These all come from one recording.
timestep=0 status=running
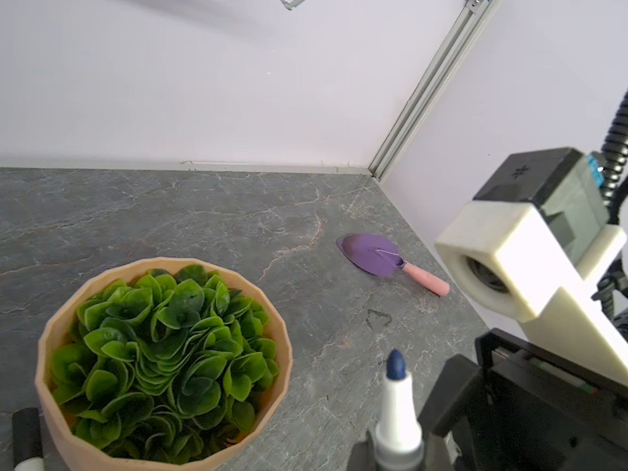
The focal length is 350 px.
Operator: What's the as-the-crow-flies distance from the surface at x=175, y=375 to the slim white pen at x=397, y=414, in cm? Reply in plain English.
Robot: It comes to 18.8 centimeters.
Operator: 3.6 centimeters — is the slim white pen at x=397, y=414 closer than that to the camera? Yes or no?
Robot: no
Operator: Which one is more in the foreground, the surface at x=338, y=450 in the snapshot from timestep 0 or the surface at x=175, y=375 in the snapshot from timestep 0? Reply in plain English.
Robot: The surface at x=175, y=375 in the snapshot from timestep 0 is the nearer one.
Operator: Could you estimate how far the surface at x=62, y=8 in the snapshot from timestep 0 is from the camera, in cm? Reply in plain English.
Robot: The camera is 39.7 centimeters from the surface at x=62, y=8 in the snapshot from timestep 0.
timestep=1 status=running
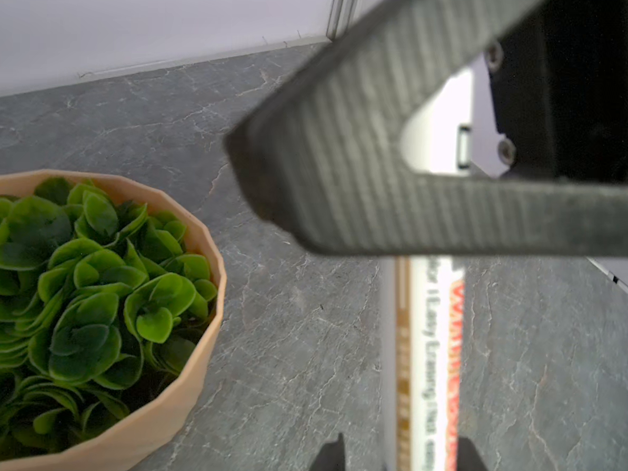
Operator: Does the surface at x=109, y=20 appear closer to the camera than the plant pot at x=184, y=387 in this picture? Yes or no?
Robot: no
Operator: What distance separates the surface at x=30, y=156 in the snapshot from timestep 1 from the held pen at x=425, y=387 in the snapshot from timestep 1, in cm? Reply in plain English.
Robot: I get 42.5 centimeters.
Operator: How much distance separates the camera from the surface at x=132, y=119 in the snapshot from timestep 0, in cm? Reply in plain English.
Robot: Approximately 49.1 centimeters.
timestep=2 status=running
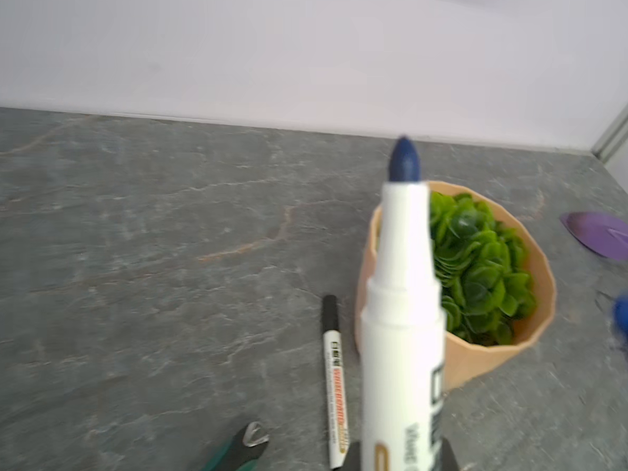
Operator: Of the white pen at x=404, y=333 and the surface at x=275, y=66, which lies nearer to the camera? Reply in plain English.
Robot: the white pen at x=404, y=333
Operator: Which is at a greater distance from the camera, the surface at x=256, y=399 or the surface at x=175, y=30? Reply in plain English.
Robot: The surface at x=175, y=30 is further.
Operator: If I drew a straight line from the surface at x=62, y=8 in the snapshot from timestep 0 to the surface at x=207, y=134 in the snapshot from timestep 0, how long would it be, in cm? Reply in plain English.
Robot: roughly 18.7 centimeters
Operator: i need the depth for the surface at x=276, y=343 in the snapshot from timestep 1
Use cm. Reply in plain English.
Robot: Somewhere near 30.8 centimeters.
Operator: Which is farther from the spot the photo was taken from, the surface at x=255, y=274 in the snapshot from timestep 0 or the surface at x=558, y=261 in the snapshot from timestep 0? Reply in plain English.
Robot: The surface at x=255, y=274 in the snapshot from timestep 0 is the more distant one.
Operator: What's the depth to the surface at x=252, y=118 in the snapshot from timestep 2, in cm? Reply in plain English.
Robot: It's about 50.3 centimeters away.
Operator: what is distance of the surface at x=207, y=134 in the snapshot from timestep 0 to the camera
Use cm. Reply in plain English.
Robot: Roughly 55.6 centimeters from the viewpoint.
